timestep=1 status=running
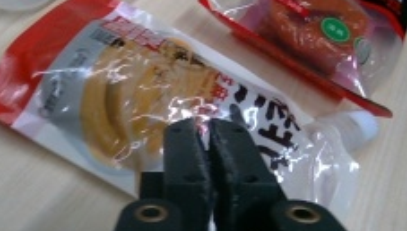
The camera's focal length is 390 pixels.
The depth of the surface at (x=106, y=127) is 15.4 centimetres.
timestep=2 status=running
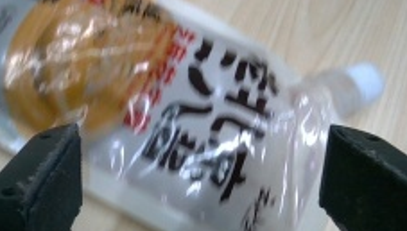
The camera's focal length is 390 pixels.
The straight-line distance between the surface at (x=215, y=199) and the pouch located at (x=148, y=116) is 3.6 centimetres.
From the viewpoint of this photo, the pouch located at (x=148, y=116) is 13.1 centimetres away.
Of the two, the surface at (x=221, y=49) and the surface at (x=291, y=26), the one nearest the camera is the surface at (x=221, y=49).
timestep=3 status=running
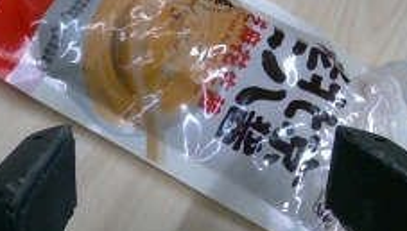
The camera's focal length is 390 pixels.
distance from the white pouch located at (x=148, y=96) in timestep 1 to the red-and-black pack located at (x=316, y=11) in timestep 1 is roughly 11.5 centimetres
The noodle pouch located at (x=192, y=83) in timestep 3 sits 13.5 centimetres from the camera.
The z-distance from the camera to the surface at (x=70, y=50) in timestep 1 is 16.3 centimetres.
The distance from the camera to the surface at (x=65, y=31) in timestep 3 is 13.3 centimetres.
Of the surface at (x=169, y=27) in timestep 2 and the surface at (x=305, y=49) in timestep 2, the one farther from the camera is the surface at (x=305, y=49) in timestep 2.
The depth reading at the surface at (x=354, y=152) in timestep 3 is 7.8 centimetres.
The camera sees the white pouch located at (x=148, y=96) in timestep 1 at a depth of 16.1 centimetres.
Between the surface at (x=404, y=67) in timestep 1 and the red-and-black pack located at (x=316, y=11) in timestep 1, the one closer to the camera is the red-and-black pack located at (x=316, y=11) in timestep 1.
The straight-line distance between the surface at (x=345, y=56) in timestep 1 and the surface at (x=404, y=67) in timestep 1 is 6.8 centimetres.
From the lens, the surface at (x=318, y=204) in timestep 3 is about 13.4 centimetres away.
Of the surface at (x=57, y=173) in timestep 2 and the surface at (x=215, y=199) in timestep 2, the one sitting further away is the surface at (x=215, y=199) in timestep 2.
